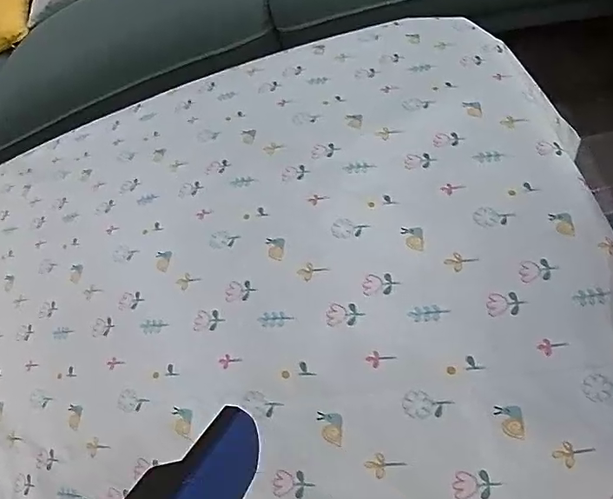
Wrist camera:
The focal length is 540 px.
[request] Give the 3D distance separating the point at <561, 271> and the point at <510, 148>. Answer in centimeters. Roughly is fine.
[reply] About 11 cm, straight-line.
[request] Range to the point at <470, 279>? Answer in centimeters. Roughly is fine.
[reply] Depth: 31 cm.
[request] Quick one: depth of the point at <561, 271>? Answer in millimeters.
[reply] 291 mm.
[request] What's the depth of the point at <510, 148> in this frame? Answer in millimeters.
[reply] It's roughly 363 mm from the lens.
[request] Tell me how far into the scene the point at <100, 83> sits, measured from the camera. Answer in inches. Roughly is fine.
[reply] Approximately 36 in.
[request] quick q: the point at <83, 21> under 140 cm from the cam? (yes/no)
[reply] Yes
